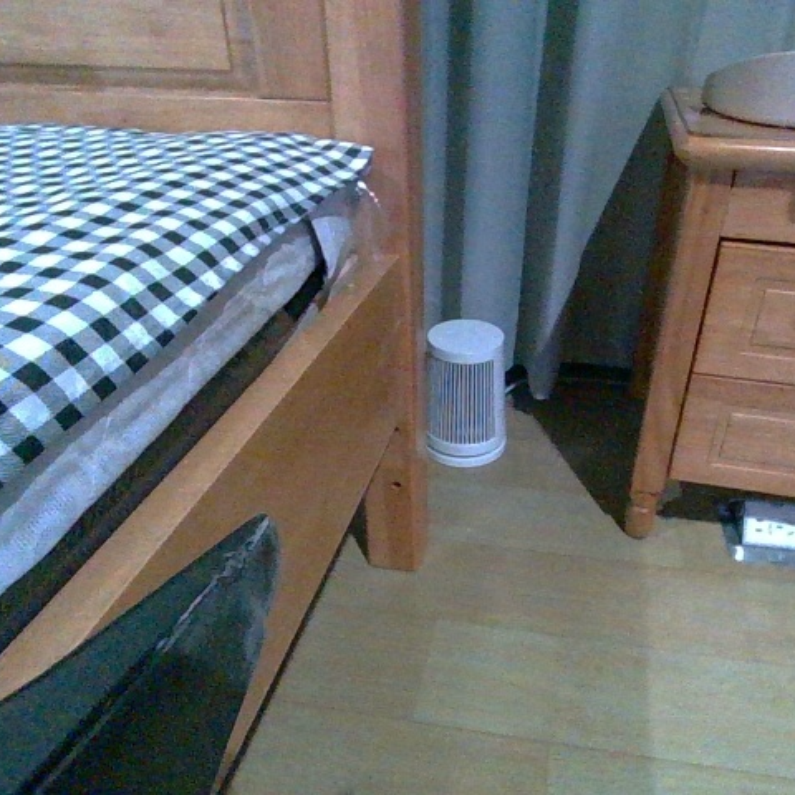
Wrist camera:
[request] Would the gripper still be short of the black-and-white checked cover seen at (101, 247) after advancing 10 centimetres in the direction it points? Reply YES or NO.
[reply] YES
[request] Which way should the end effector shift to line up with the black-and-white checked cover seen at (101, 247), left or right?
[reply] left
